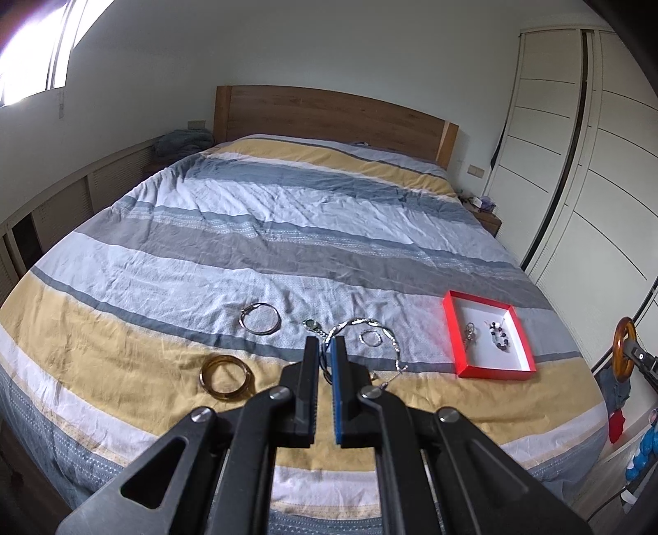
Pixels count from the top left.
Q1. depth check: the spot at (365,157) beyond the spot at (179,346)? (Y/N)
A1. Y

Q2. Judging from the image, how far is the spot at (211,324) from the spot at (365,157)? Use a full sentence.
A2. The actual distance between the spot at (211,324) and the spot at (365,157) is close to 1411 mm.

Q3. Relative to the camera, is the spot at (396,412) nearer than the spot at (501,129)? (Y/N)
A3. Y

Q4. I'm checking: the spot at (374,411) further than 49 mm from the camera? (Y/N)
A4. Y

Q5. how far away is the spot at (211,324) from the camera in this shot
Use a full sentence.
A5. From the look of it, the spot at (211,324) is 396 mm from the camera.

Q6. Let me know the depth of the spot at (251,101). Use a full sentence.
A6. The spot at (251,101) lies at roughly 1478 mm from the camera.

Q7. So how far is the spot at (396,412) from the spot at (501,129)? Use a full sentence.
A7. A string stretched from the spot at (396,412) to the spot at (501,129) would measure 2477 mm.

